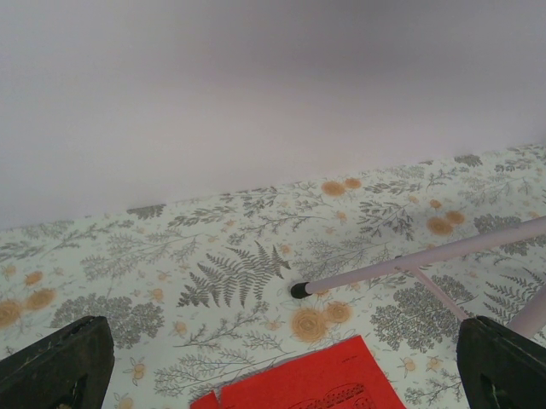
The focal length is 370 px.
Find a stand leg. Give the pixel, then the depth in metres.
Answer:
[427, 256], 0.345 metres

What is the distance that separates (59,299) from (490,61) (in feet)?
2.376

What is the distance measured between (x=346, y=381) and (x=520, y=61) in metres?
0.591

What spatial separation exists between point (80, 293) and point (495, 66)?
2.342 feet

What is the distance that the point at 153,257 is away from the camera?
0.512 m

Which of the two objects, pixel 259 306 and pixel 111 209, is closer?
pixel 259 306

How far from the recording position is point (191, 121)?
0.511 meters

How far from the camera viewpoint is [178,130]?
0.515m

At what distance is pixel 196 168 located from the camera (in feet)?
1.859

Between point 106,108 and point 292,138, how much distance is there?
0.876 feet

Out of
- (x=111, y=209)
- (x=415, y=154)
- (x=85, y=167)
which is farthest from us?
(x=415, y=154)

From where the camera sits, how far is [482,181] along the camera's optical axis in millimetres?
670

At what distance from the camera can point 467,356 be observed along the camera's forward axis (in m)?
0.089

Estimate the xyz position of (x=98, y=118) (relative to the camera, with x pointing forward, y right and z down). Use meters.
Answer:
(0.470, -0.222, -0.110)

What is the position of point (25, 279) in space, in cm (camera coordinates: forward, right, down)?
(47.7, -32.0, 9.6)

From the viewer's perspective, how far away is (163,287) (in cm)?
47.6

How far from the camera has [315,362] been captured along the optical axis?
0.408 metres

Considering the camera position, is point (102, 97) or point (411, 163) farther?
point (411, 163)
